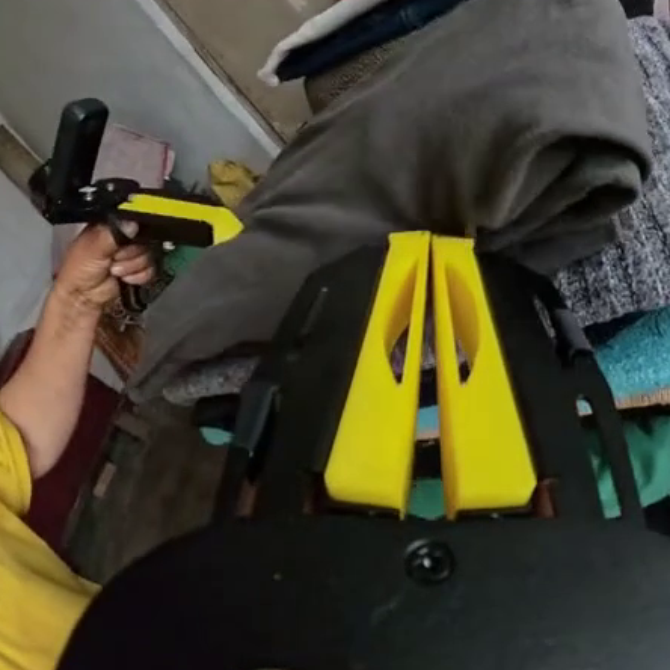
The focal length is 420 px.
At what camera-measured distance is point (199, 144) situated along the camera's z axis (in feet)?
8.328

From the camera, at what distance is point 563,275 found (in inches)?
7.80

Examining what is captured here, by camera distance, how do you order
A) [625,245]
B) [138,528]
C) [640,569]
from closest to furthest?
[640,569], [625,245], [138,528]

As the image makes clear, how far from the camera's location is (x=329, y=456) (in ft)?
0.233

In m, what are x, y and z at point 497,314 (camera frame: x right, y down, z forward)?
(0.034, -0.004, 0.086)

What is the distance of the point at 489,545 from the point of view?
0.051 metres

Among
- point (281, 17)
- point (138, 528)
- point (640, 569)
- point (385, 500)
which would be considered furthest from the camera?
point (138, 528)

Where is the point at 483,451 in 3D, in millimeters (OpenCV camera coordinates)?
(24, 20, 67)

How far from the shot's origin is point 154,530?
255.1 centimetres

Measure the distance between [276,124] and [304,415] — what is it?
2677 mm

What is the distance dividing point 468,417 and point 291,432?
31 mm

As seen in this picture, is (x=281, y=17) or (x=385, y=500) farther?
(x=281, y=17)

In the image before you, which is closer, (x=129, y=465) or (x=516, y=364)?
(x=516, y=364)

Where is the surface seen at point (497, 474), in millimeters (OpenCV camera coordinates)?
(25, 23, 64)

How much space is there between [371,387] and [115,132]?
9.039 feet

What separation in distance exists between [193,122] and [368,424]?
2826mm

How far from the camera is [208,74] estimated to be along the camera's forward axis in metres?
2.102

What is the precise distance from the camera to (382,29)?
0.534m

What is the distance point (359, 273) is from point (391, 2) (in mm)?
633

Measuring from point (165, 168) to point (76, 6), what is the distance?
3.882 feet

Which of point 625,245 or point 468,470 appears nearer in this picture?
point 468,470

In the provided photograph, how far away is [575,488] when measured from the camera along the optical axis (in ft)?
0.195

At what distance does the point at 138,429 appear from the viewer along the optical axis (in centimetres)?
310.7
